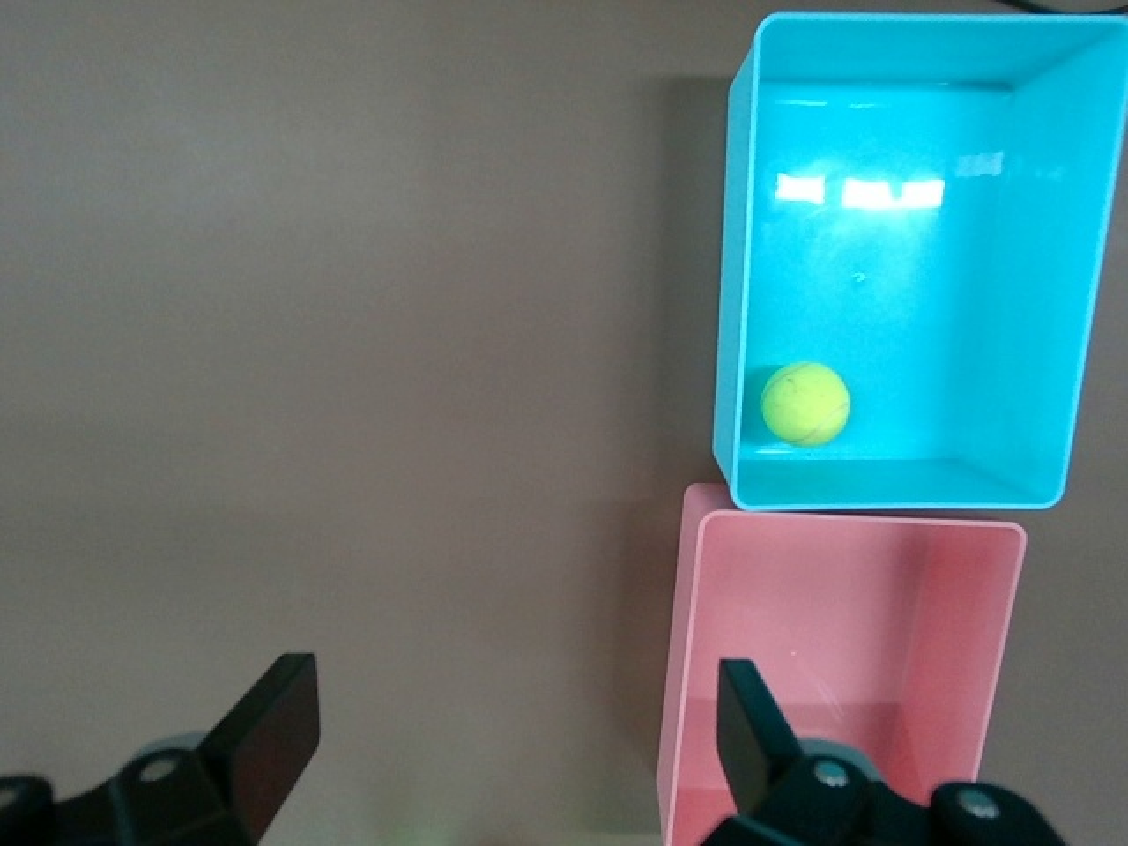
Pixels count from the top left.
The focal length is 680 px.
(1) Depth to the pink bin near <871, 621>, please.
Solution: Roughly 61 cm from the viewpoint.
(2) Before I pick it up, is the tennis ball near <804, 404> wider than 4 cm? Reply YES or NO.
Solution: YES
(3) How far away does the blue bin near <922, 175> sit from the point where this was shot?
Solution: 53 cm, roughly.
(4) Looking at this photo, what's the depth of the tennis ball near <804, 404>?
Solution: The tennis ball near <804, 404> sits about 51 cm away.
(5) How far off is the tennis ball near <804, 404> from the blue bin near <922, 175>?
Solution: It comes to 21 cm.
